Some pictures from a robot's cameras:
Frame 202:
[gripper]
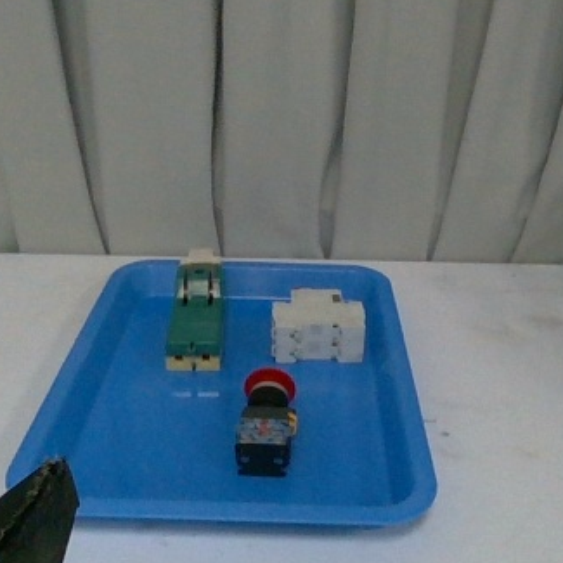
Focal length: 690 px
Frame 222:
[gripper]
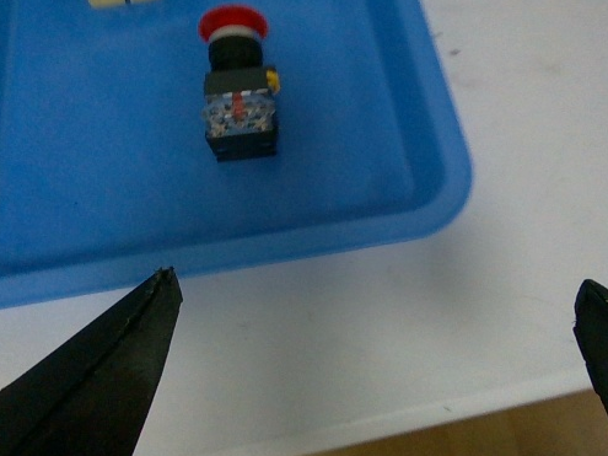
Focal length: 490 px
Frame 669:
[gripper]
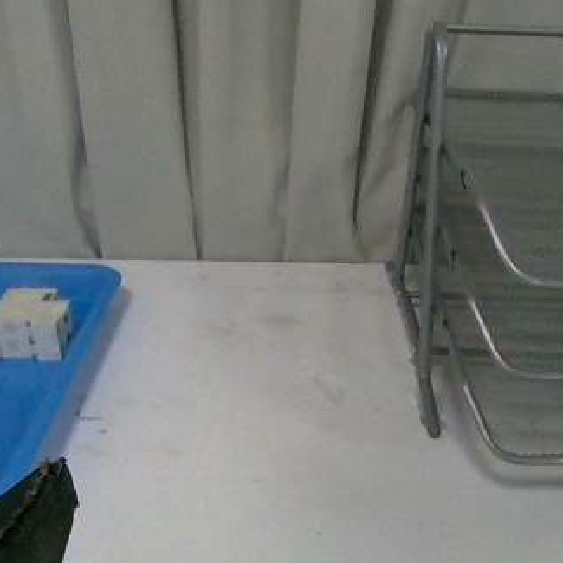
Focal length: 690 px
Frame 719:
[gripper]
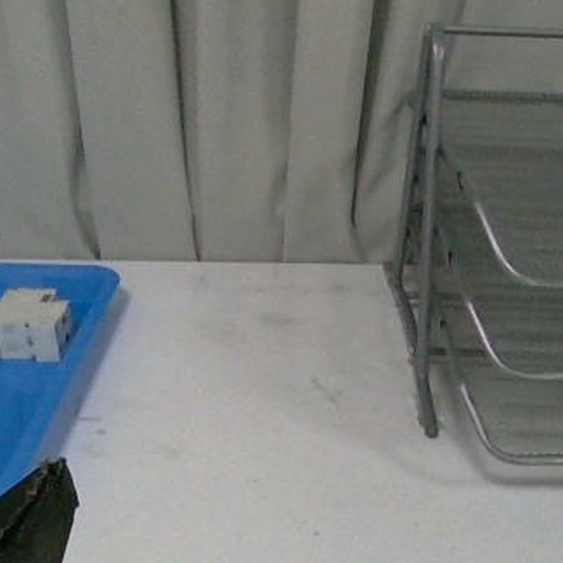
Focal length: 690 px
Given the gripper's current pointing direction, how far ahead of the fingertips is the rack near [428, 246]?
~395 mm.
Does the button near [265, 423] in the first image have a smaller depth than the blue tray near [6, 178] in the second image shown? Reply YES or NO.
NO.
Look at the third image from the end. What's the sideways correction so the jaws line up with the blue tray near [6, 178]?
188 mm left.
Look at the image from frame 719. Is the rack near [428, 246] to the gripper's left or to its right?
Right.
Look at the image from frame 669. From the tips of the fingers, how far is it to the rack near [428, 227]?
~432 mm.
